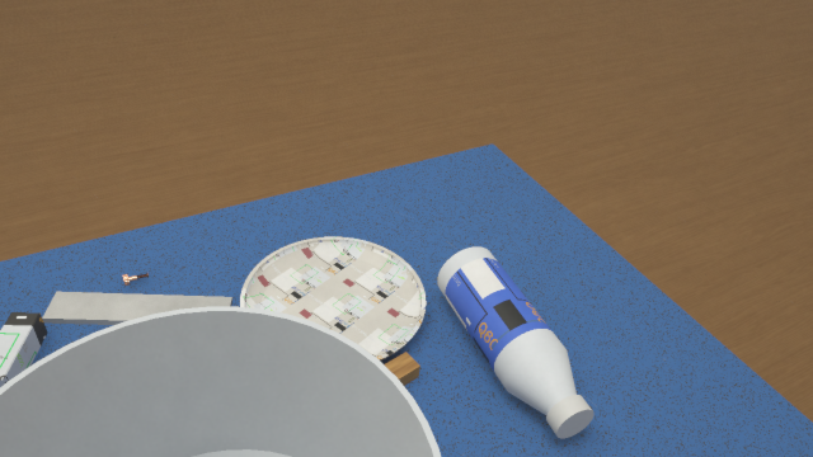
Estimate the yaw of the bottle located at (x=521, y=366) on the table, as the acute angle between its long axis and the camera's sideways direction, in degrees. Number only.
66
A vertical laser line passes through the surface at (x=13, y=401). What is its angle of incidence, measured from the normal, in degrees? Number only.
90
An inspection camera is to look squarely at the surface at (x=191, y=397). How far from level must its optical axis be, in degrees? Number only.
2
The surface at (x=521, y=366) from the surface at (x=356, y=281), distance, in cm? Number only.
17.5
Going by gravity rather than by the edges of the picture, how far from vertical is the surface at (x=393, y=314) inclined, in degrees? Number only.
90
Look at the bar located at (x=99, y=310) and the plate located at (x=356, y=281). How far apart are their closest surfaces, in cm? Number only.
1.1
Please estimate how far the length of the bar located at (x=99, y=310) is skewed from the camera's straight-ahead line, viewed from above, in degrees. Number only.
84
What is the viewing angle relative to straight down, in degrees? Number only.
51
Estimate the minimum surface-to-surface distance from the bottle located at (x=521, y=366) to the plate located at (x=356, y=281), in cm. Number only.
1.2
